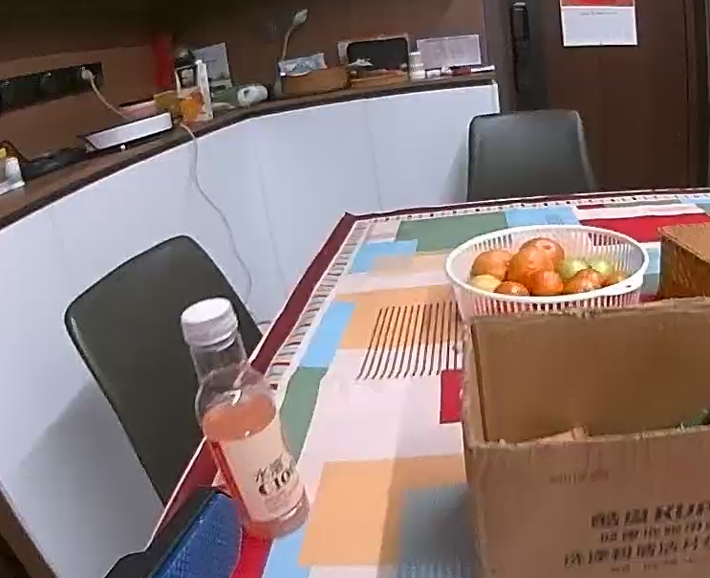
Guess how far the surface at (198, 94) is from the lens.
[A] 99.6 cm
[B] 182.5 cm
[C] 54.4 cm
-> B
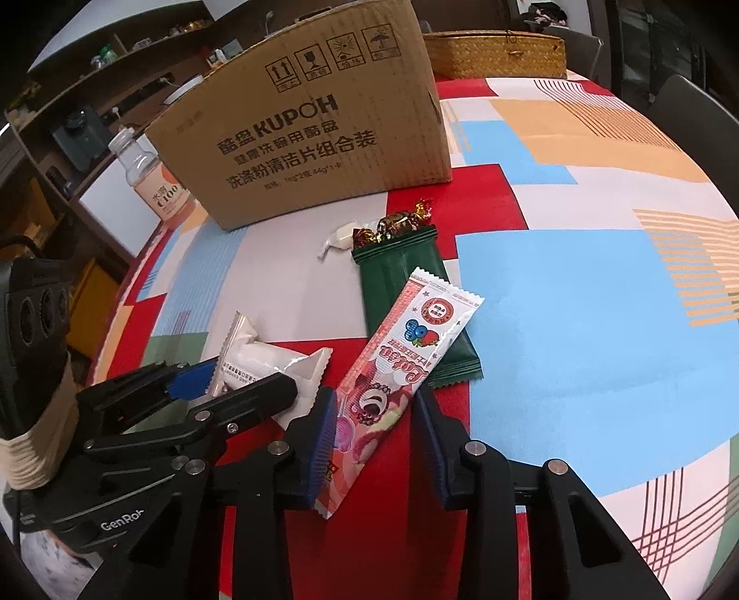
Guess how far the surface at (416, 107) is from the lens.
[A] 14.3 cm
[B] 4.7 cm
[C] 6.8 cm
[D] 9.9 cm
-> A
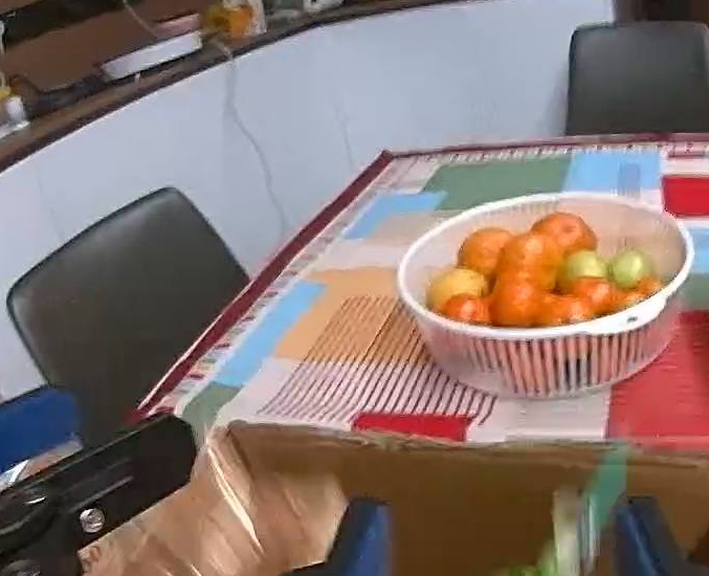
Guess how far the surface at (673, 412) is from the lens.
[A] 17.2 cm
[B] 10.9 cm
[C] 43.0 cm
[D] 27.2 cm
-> C
